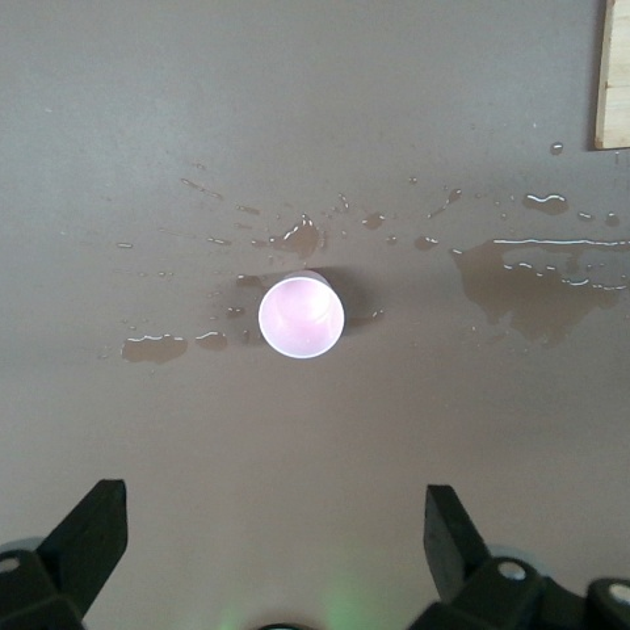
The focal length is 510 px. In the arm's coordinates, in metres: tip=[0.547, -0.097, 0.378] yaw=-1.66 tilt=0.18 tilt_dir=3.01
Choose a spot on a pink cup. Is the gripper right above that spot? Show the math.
Pink cup: pixel (303, 315)
Where the gripper would land: (299, 296)
Gap right in the image ≈ 0.003 m
Gap up in the image ≈ -0.023 m
Image right, in the arm's axes = (cos(yaw), sin(yaw)) = (cos(-1.66), sin(-1.66)) = (-0.089, -0.996)
Image up, in the arm's axes = (-sin(yaw), cos(yaw)) = (0.996, -0.089)
Move = gap right · image right + gap up · image up = 0.003 · (-0.089, -0.996) + (-0.023) · (0.996, -0.089) = (-0.023, -0.001) m
New position = tip + move = (0.547, -0.097) + (-0.023, -0.001) = (0.524, -0.098) m
Length of the move = √((-0.023)² + (-0.001)²) = 0.023 m
Lined up (within 0.02 m)? 0.023 ≥ 0.02, so no
